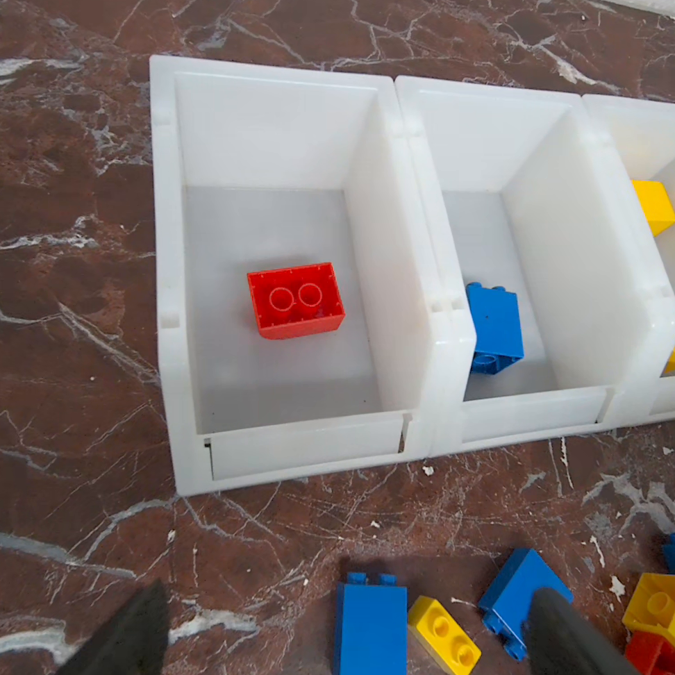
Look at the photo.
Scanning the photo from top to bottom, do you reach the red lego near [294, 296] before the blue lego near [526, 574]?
yes

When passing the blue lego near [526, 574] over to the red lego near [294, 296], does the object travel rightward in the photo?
no

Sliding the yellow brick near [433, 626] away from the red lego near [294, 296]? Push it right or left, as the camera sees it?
right

